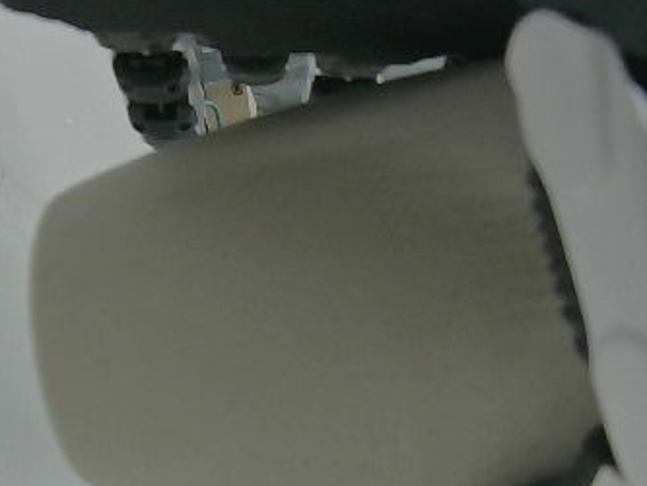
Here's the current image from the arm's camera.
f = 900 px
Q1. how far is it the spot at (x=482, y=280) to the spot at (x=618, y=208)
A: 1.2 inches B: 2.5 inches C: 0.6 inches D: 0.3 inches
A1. A

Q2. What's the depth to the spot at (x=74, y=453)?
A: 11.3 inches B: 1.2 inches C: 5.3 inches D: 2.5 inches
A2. C

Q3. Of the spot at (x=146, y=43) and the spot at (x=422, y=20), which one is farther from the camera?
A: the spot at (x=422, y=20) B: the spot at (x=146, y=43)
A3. B

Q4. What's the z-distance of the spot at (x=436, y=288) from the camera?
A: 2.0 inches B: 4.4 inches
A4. B

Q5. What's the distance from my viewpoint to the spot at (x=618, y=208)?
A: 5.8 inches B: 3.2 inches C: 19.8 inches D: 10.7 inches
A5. B

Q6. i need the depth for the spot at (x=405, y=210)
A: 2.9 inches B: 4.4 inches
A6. B

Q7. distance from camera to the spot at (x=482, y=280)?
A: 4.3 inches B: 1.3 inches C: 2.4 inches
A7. A

